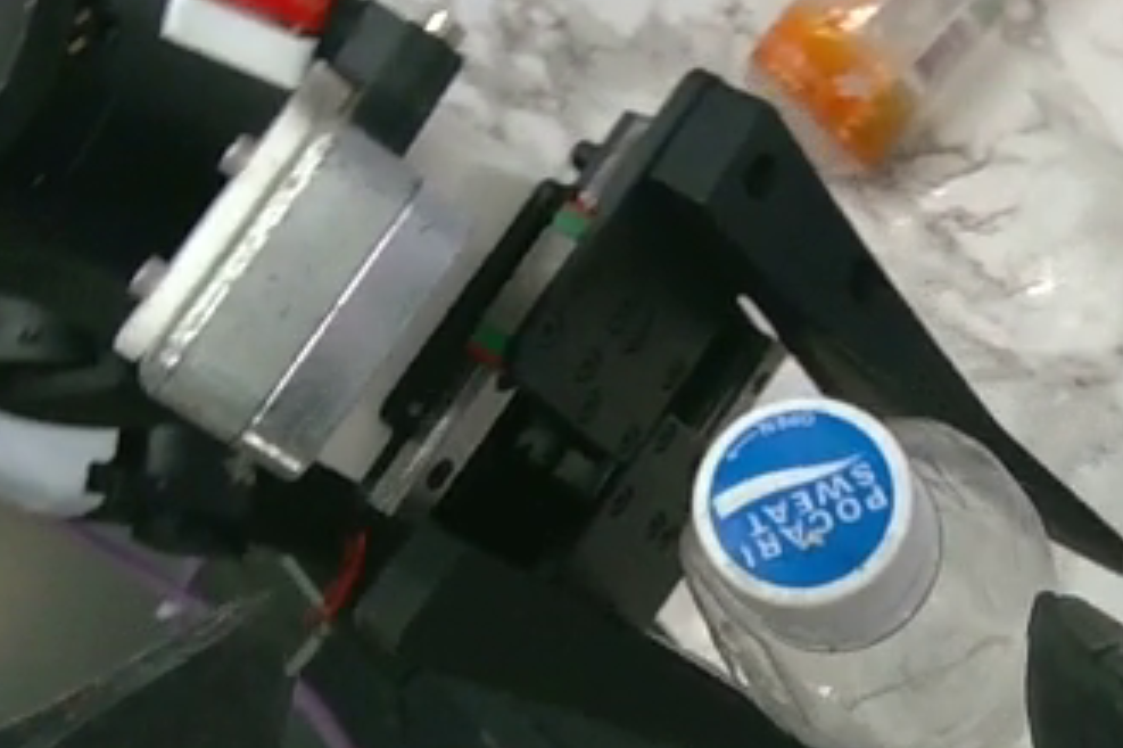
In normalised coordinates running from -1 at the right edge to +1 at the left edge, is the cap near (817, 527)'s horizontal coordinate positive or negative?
negative
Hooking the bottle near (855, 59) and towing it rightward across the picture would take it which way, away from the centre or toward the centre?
away from the centre
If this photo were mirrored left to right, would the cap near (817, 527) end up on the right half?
no
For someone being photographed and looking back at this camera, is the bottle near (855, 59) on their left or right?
left
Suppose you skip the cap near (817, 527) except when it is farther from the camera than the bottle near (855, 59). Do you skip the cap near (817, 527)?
yes
